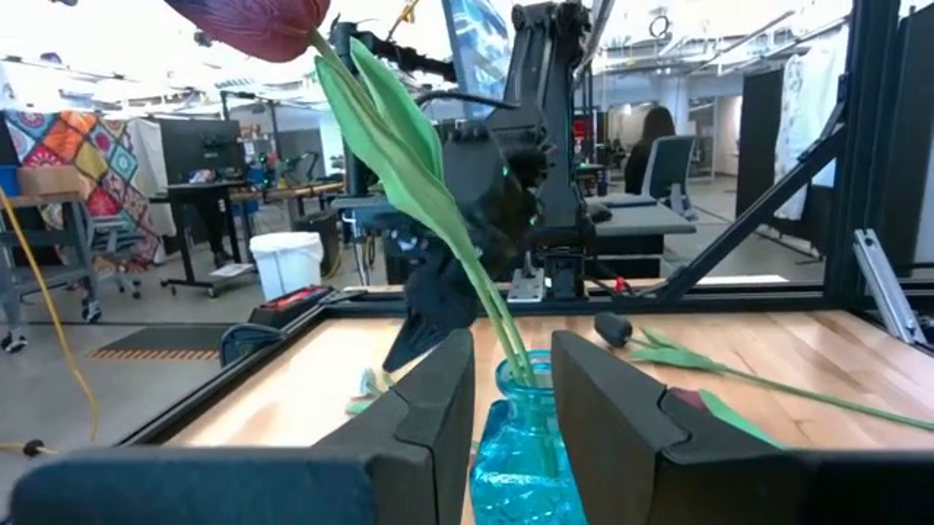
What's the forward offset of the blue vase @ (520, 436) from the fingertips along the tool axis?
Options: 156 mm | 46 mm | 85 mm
85 mm
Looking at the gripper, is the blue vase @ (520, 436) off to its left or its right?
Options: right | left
right
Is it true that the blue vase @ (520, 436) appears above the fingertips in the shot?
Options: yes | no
no
